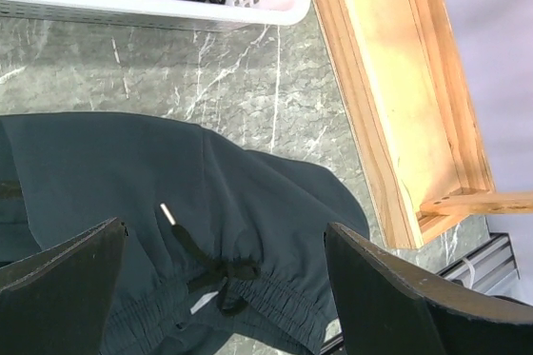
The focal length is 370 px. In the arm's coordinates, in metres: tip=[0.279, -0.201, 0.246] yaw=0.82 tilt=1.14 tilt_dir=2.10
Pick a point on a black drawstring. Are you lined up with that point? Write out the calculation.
Black drawstring: at (246, 268)
Where the gripper would land if lowered straight down: (104, 239)
Offset right in the picture ≈ 0.114 m
Offset up in the picture ≈ -0.025 m
Picture right, in the arm's axes = (cos(yaw), sin(yaw)) = (cos(0.82), sin(0.82)) = (0.682, 0.731)
Picture up, in the arm's axes = (-sin(yaw), cos(yaw)) = (-0.731, 0.682)
Move = offset right · picture right + offset up · picture up = 0.114 · (0.682, 0.731) + (-0.025) · (-0.731, 0.682) = (0.096, 0.066) m
Goal = tip + move = (0.279, -0.201) + (0.096, 0.066) = (0.375, -0.135) m
Distance to move = √(0.096² + 0.066²) = 0.116 m
Lined up (within 0.02 m)? 0.116 ≥ 0.02, so no
